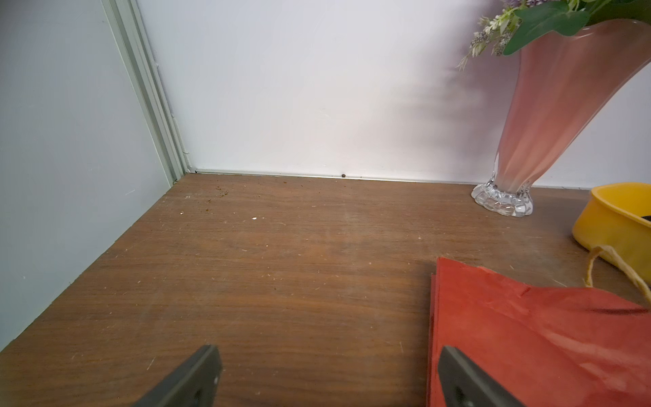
Q: How far is it from pixel (569, 100) over to pixel (279, 196)?
[A] 0.397 m
[B] 0.594 m
A: A
Q: Pixel (407, 128) and pixel (550, 386): which one is nearer to the camera?
[A] pixel (407, 128)
[B] pixel (550, 386)
A: B
Q: distance from camera to pixel (158, 57)?
[A] 0.625 m
[B] 0.365 m
A: B
Q: From this vantage point, how far off is pixel (279, 196)?
[A] 0.372 m
[B] 0.913 m
[C] 0.238 m
[D] 0.583 m
A: A
Q: How far from the camera would you say pixel (467, 72) is?
[A] 0.214 m
[B] 0.120 m
[C] 0.381 m
[D] 0.678 m
A: C
Q: How far away from the viewer does pixel (188, 29) sit?
[A] 2.020 m
[B] 0.644 m
[C] 1.141 m
[D] 0.364 m
A: D
Q: Pixel (569, 100) — depth?
[A] 0.276 m
[B] 0.446 m
[C] 1.166 m
[D] 0.721 m
A: A
